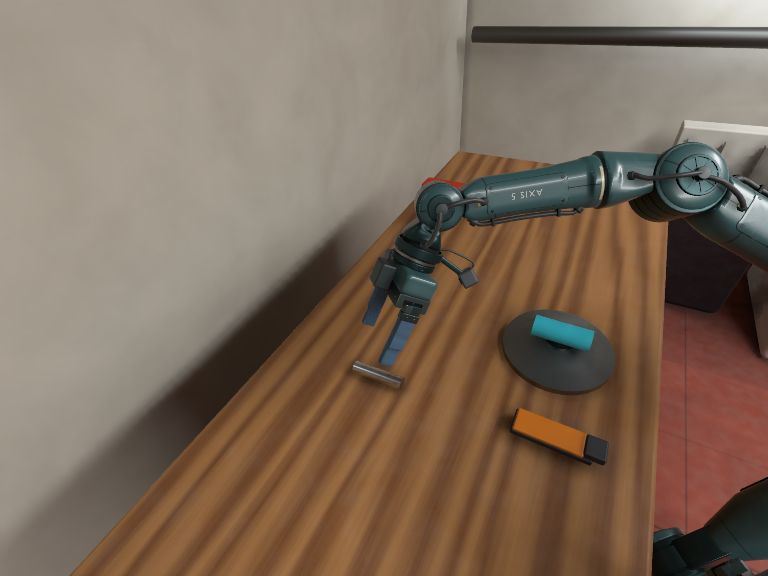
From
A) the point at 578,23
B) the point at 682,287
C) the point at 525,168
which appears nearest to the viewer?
the point at 525,168

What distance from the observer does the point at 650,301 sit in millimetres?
756

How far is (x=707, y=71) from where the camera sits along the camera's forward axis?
6.428 ft

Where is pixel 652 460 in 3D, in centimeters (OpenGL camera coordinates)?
(36.6, -23.5, -53.8)

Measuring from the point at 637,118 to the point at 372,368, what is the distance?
93.81 inches

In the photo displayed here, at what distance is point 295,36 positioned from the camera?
121.5 centimetres

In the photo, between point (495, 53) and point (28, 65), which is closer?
point (28, 65)

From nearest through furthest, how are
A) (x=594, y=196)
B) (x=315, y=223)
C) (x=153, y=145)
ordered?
(x=594, y=196)
(x=153, y=145)
(x=315, y=223)

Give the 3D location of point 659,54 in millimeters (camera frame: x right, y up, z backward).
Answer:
(1400, 1187, -2006)

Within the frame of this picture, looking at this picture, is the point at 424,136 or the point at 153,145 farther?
the point at 424,136

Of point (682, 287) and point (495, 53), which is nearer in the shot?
point (682, 287)

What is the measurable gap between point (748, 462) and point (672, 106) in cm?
177.2

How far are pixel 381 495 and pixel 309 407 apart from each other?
0.596ft

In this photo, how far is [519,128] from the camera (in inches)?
100.53

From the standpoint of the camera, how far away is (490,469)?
0.55 metres

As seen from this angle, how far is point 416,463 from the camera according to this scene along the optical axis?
0.56 metres

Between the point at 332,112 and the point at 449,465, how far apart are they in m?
1.32

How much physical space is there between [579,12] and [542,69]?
305mm

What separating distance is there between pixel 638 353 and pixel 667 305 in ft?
4.92

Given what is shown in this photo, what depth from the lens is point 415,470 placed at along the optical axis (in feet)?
1.81

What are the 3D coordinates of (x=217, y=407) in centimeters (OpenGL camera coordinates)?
(-57.2, -41.1, -135.7)

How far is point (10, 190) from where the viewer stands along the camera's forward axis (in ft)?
2.37

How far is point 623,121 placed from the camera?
7.405 feet
